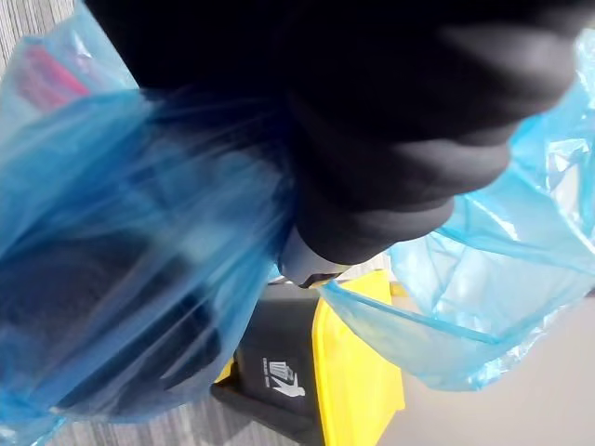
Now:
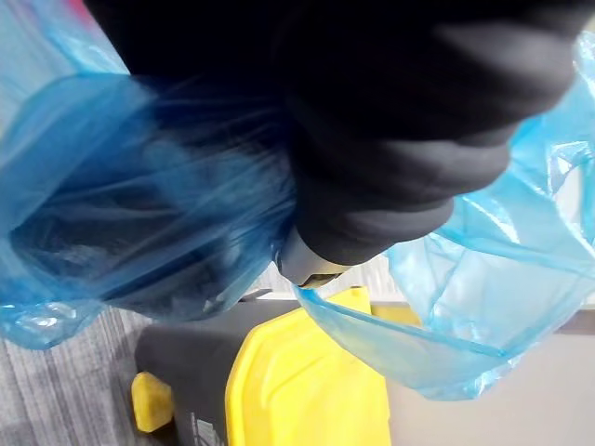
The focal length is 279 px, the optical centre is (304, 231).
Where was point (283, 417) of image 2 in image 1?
[343, 350]
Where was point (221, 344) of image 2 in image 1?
[295, 306]
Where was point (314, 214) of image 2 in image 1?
on the gripper
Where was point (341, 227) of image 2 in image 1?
on the gripper
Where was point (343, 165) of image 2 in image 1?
on the gripper
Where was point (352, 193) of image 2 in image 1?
on the gripper
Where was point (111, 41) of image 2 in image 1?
on the gripper
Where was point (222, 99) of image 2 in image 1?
on the gripper
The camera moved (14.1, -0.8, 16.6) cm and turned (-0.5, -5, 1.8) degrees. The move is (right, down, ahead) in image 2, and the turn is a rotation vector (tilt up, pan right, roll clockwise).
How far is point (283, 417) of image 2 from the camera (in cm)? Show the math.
Match in image 1: (343, 350)
Lens distortion: small
Corrected for the turn = (343, 350) rotated by (0.5, 5, -1.8) degrees = (372, 347)
Shift in x = 372 - 283 = 89 px
Pixels from centre = 372 - 304 = 68 px
Depth = (focal length · move right - pixels from centre · move ahead) / shift = (279 · 14.1 - 68 · 16.6) / 89 = (3933.9 - 1128.8) / 89 = 2805.1 / 89 = 31.5 cm
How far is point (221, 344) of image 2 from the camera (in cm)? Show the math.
Match in image 1: (295, 306)
Lens distortion: small
Corrected for the turn = (295, 306) rotated by (0.5, 5, -1.8) degrees = (322, 303)
Shift in x = 322 - 221 = 101 px
Pixels from centre = 322 - 304 = 18 px
Depth = (focal length · move right - pixels from centre · move ahead) / shift = (279 · 14.1 - 18 · 16.6) / 101 = (3933.9 - 298.8) / 101 = 3635.1 / 101 = 36.0 cm
